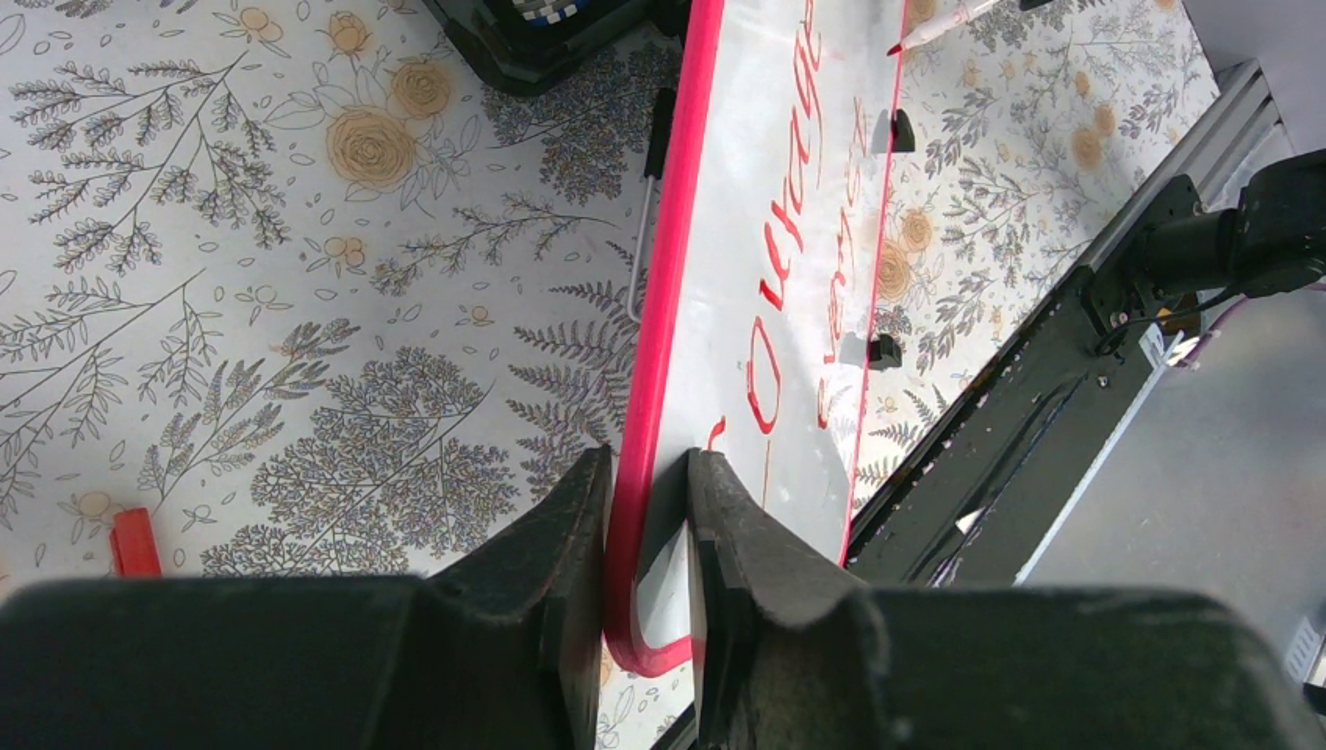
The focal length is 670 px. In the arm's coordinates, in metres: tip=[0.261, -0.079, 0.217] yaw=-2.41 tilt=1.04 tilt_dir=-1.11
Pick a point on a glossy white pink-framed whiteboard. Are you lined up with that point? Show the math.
Glossy white pink-framed whiteboard: at (748, 386)
Where the gripper would land if it went straight down: (656, 466)
Error right in the picture ≈ 0.036 m
Error up in the picture ≈ 0.021 m
Picture right, in the arm's axes = (cos(yaw), sin(yaw)) = (cos(-2.41), sin(-2.41)) = (-0.744, -0.668)
Picture up, in the arm's axes = (-sin(yaw), cos(yaw)) = (0.668, -0.744)
Move = error right × picture right + error up × picture up = 0.036 × (-0.744, -0.668) + 0.021 × (0.668, -0.744) = (-0.013, -0.040) m
Goal = tip + move = (0.261, -0.079) + (-0.013, -0.040) = (0.248, -0.119) m
Length of the move = √((-0.013)² + (-0.040)²) = 0.042 m
Lined up (within 0.02 m)? 0.042 ≥ 0.02, so no
